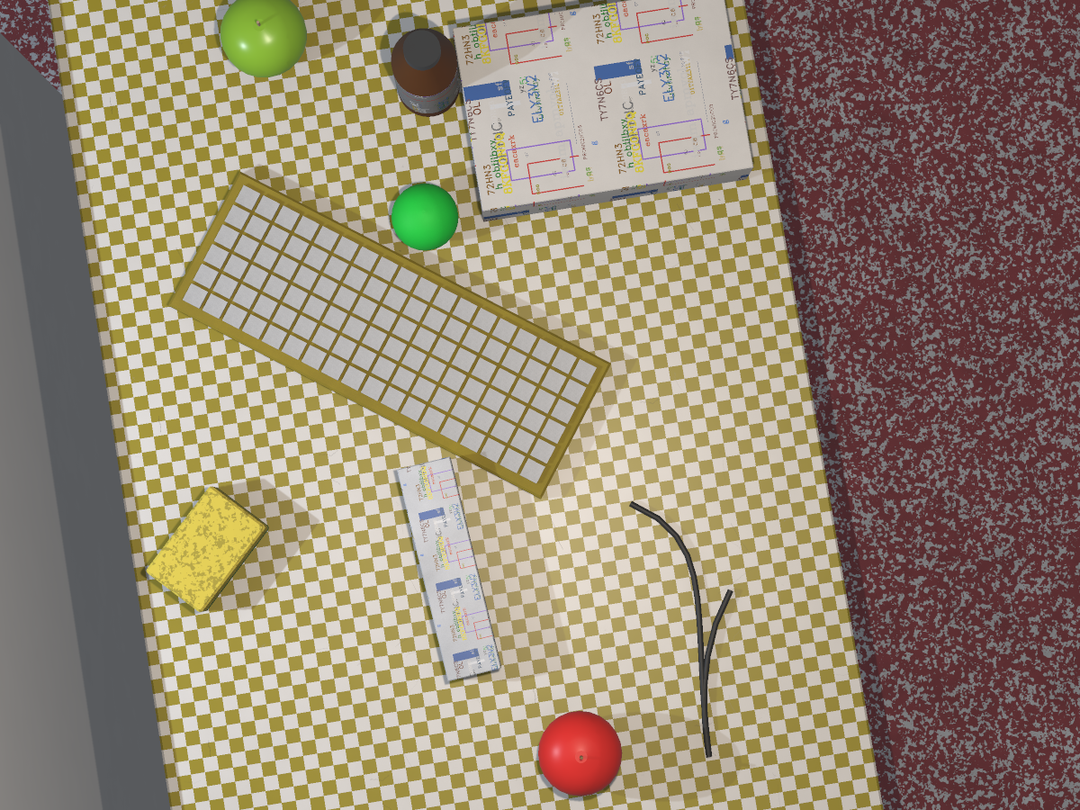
<question>i need the depth for the bottle at (x=426, y=72)
[a] 7.80 m
[b] 3.74 m
[c] 0.86 m
[d] 1.79 m</question>
<answer>[d] 1.79 m</answer>
<question>which one is more distant pixel (x=770, y=121) or the box at (x=601, y=104)
[a] the box at (x=601, y=104)
[b] pixel (x=770, y=121)</question>
<answer>[b] pixel (x=770, y=121)</answer>
<question>Depth estimate for the ball at (x=425, y=217), please.
[a] 1.85 m
[b] 3.21 m
[c] 1.07 m</question>
<answer>[a] 1.85 m</answer>
<question>What is the true 3D distance from pixel (x=267, y=248) to the box at (x=601, y=104)?
[a] 0.18 m
[b] 0.10 m
[c] 0.31 m</question>
<answer>[c] 0.31 m</answer>
<question>I want to know how far pixel (x=337, y=320) is from the camera.
[a] 1.89 m
[b] 0.89 m
[c] 8.45 m
[d] 3.99 m</question>
<answer>[a] 1.89 m</answer>
